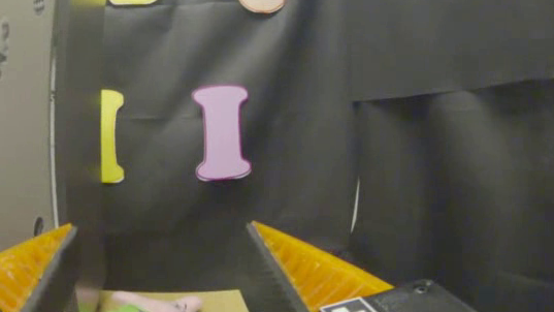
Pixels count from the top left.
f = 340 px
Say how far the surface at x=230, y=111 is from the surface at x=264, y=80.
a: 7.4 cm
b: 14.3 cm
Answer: b: 14.3 cm
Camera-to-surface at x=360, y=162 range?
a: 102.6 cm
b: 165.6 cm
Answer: a: 102.6 cm
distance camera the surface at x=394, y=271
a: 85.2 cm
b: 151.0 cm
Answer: a: 85.2 cm
